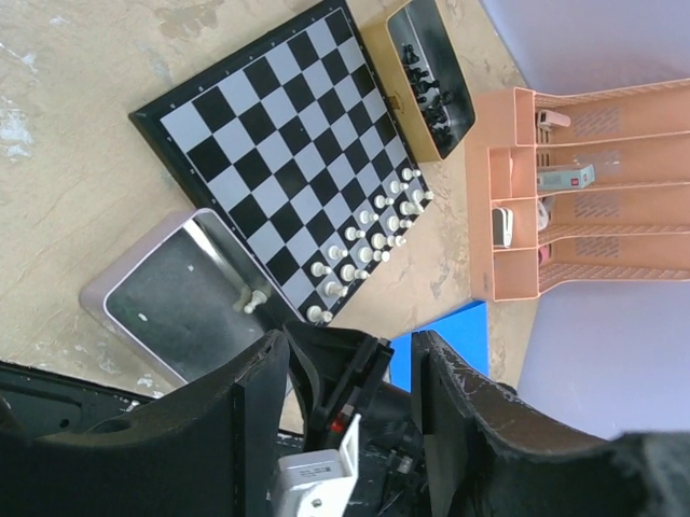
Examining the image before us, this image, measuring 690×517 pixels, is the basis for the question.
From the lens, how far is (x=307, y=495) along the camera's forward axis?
27.4 centimetres

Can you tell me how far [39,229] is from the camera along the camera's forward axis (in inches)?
13.94

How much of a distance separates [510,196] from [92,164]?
57.2 centimetres

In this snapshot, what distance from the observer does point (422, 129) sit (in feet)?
1.907

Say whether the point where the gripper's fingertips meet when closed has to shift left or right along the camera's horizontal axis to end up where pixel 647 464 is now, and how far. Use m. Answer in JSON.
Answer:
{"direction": "right", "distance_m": 0.017}

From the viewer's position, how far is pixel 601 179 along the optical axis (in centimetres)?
85.2

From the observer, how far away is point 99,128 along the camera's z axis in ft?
1.234

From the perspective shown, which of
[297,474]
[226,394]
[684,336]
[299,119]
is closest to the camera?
[226,394]

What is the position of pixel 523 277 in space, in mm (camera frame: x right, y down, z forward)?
(294, 31, 741)

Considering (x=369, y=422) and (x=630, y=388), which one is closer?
(x=369, y=422)

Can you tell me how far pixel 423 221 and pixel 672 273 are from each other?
1.569ft

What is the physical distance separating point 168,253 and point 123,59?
0.161m

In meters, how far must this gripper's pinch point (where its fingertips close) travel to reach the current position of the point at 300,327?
0.272

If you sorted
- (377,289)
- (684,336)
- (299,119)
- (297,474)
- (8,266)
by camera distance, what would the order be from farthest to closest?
1. (684,336)
2. (377,289)
3. (299,119)
4. (8,266)
5. (297,474)

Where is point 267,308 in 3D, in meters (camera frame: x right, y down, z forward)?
(-0.078, 0.052, 0.483)

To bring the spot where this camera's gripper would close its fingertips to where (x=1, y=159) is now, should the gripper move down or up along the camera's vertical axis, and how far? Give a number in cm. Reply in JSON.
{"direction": "up", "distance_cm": 9.5}

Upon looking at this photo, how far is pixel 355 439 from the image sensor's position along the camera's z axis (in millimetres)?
316

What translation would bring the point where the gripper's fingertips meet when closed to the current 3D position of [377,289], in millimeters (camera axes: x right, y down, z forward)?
(40, 14, 456)

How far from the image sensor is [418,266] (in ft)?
2.171

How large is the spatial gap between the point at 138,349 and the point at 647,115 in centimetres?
87.3

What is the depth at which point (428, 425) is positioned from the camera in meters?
0.113

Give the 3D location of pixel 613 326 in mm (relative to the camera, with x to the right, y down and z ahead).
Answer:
(528, 134, 865)

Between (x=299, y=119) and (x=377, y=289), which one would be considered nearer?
(x=299, y=119)

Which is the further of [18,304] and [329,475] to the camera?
[18,304]

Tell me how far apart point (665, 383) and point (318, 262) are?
0.677 meters

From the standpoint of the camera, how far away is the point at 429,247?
67.5 centimetres

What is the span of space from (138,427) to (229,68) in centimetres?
41.4
